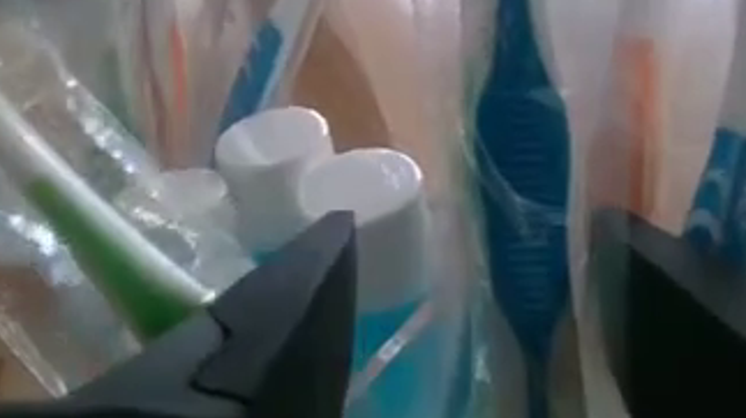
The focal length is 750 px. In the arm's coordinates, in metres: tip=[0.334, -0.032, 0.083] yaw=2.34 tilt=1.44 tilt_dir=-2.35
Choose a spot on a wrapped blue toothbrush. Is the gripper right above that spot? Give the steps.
Wrapped blue toothbrush: pixel (520, 158)
Where the gripper would land: (485, 233)
Gap right in the image: about 0.006 m
Gap up in the image: about -0.006 m (as if seen from straight overhead; perspective puts the point's pixel above the landing spot)
Image right, in the arm's axes = (cos(yaw), sin(yaw)) = (cos(2.34), sin(2.34)) = (-0.696, 0.718)
Image up, in the arm's axes = (-sin(yaw), cos(yaw)) = (-0.718, -0.696)
Move = gap right * image right + gap up * image up = 0.006 * (-0.696, 0.718) + (-0.006) * (-0.718, -0.696) = (0.000, 0.008) m
Target = tip + move = (0.334, -0.032) + (0.000, 0.008) = (0.334, -0.024) m
Length of the move = sqrt(0.000^2 + 0.008^2) = 0.008 m
Lined up (within 0.02 m)? 0.008 < 0.02, so yes
